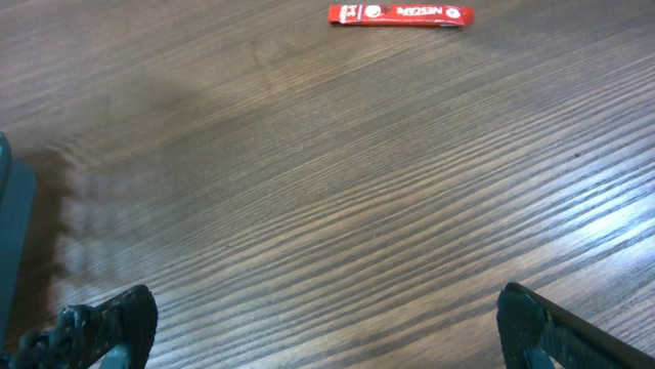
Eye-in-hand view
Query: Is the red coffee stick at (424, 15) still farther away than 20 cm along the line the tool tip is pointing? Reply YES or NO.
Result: YES.
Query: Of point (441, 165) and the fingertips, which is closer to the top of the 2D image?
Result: Point (441, 165).
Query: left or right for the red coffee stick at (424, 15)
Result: Right.
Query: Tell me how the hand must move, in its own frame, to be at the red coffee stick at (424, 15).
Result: 10.2 cm right, 8.0 cm up, 32.4 cm forward.
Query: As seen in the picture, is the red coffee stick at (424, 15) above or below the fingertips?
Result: Above.
